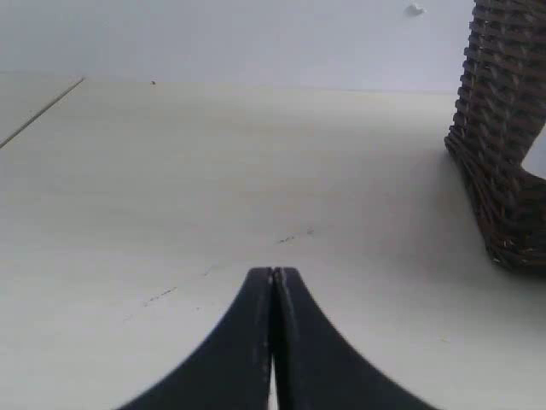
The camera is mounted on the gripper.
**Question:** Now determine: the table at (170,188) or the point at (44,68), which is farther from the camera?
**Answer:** the point at (44,68)

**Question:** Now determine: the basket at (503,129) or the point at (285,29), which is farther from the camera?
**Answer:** the point at (285,29)

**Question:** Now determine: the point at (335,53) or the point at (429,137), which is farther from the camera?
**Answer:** the point at (335,53)

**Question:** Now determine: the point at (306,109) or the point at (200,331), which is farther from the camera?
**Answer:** the point at (306,109)

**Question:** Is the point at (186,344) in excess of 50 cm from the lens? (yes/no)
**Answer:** no

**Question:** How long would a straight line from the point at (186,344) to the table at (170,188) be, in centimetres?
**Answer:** 19.4 cm

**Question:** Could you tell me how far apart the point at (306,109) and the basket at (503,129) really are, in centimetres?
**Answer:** 26.8 cm

